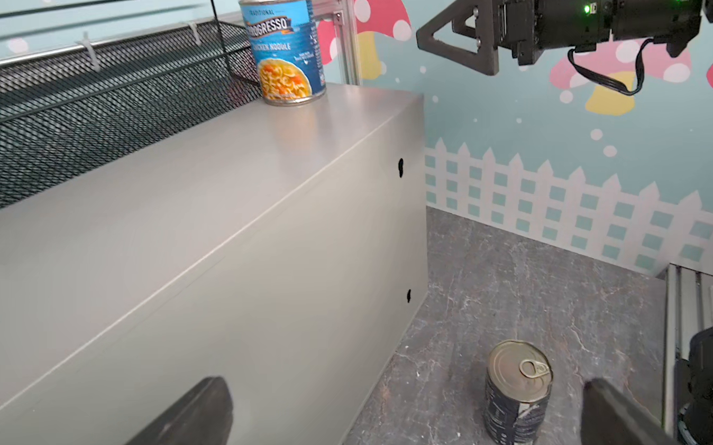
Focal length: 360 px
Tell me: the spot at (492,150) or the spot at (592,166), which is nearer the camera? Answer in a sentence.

The spot at (592,166) is closest.

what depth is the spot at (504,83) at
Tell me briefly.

Estimated at 64 cm.

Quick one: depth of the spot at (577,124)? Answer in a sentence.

It's roughly 59 cm from the lens.

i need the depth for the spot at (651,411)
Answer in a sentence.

That's 44 cm.

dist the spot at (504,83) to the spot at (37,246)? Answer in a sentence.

I'd say 68 cm.

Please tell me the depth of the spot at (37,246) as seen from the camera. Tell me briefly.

28 cm.

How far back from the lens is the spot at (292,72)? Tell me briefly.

Roughly 43 cm from the viewpoint.

